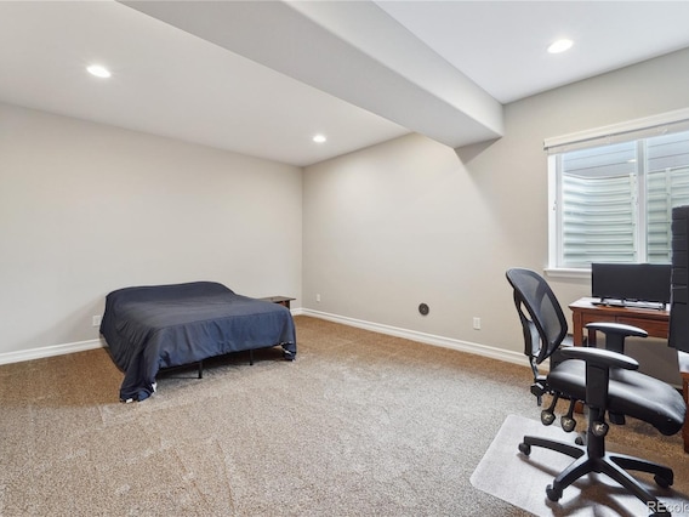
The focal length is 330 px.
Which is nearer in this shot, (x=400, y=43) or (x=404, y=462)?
(x=404, y=462)

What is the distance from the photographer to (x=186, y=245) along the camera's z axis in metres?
4.40

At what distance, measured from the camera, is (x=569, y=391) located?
149 centimetres

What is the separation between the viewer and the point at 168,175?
167 inches

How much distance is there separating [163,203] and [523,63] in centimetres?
412

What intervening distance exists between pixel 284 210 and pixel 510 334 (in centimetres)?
375

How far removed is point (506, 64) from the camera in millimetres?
2634

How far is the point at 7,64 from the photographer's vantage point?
2560mm

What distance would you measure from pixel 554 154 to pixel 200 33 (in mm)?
2958

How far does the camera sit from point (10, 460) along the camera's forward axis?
1720mm

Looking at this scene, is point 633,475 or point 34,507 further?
point 633,475

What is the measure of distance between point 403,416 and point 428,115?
2369mm

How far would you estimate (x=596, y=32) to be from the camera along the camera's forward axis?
2247 millimetres

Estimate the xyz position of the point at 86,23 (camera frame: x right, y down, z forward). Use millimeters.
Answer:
(-1677, -1524, 2122)

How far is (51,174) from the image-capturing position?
11.3ft

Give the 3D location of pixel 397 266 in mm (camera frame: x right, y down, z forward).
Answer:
(671, 102, 4290)

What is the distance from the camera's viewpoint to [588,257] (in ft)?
9.66

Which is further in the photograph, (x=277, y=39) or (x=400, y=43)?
(x=400, y=43)

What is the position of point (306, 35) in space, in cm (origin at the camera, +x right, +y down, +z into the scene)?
(-21, -121, 181)

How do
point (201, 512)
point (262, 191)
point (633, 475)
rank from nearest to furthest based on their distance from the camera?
point (201, 512), point (633, 475), point (262, 191)

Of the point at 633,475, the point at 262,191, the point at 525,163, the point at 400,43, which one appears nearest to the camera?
the point at 633,475

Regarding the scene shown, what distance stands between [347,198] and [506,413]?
3.45 meters

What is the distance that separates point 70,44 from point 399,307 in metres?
3.92
